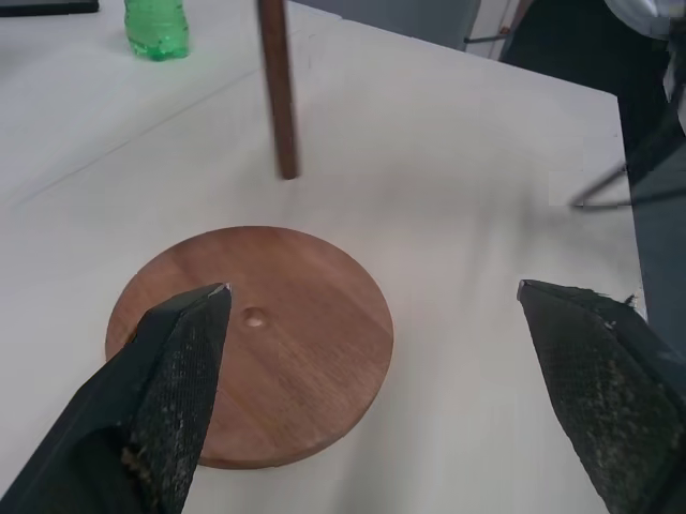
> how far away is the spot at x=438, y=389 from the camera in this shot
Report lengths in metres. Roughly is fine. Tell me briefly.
The spot at x=438, y=389 sits 0.21 m from the camera.
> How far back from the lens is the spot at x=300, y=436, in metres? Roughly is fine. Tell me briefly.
The spot at x=300, y=436 appears at a camera distance of 0.18 m.
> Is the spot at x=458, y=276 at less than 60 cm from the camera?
yes
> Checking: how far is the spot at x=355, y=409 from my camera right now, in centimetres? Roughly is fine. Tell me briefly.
Seen from the camera, the spot at x=355, y=409 lies at a depth of 19 cm.
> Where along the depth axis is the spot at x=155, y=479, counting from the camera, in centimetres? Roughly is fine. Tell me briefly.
The spot at x=155, y=479 has a depth from the camera of 6 cm.
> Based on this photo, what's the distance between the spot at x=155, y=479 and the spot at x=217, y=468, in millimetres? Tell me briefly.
A string stretched from the spot at x=155, y=479 to the spot at x=217, y=468 would measure 123 mm.
